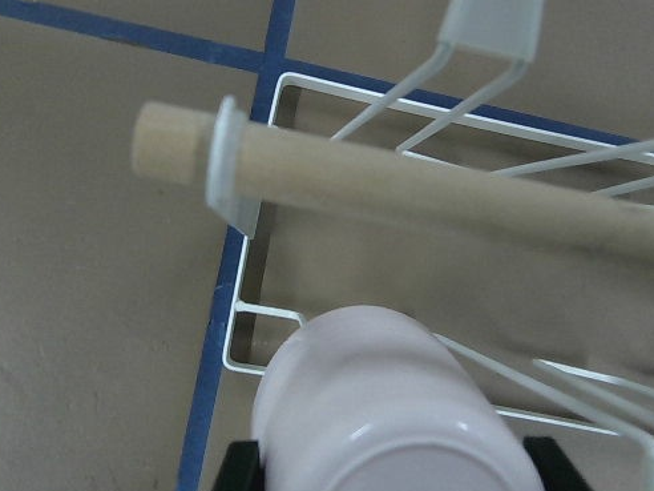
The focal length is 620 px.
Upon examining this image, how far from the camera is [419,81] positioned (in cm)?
28.9

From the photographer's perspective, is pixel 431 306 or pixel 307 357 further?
pixel 431 306

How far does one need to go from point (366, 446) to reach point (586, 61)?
24.9 centimetres

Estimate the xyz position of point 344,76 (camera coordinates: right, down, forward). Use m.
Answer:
(0.008, -0.078, 0.287)

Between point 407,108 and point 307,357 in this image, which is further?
point 407,108

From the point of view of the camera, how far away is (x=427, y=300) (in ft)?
0.935

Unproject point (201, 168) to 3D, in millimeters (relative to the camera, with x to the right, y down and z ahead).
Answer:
(-22, -13, 107)

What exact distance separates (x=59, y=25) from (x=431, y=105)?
0.563 ft

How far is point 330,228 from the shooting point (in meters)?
0.283

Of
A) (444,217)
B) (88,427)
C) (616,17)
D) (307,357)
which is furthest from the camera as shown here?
(616,17)

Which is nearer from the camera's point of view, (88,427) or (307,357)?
(307,357)

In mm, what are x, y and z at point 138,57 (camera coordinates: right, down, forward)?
(-85, -85, 281)

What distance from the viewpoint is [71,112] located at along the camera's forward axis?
278mm

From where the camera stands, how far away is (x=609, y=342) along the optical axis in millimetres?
290

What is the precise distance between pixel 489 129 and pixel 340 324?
0.495ft

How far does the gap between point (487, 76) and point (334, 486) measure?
228 millimetres

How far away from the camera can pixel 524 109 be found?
11.50 inches

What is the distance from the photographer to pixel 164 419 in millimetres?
275

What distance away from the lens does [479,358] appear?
283 mm

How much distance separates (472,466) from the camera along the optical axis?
11.7cm

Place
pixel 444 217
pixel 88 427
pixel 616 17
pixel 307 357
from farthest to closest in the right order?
pixel 616 17, pixel 88 427, pixel 307 357, pixel 444 217

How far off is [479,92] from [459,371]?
17.4 cm

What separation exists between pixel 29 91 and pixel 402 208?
231 mm
